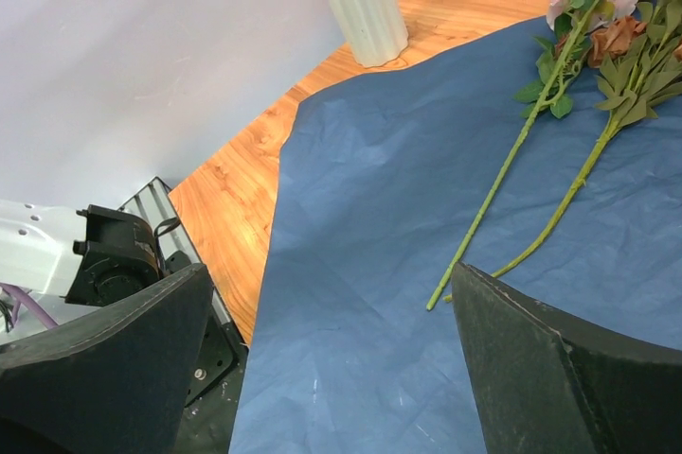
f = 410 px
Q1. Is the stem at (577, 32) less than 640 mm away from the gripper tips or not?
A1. Yes

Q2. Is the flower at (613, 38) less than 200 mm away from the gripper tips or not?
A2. No

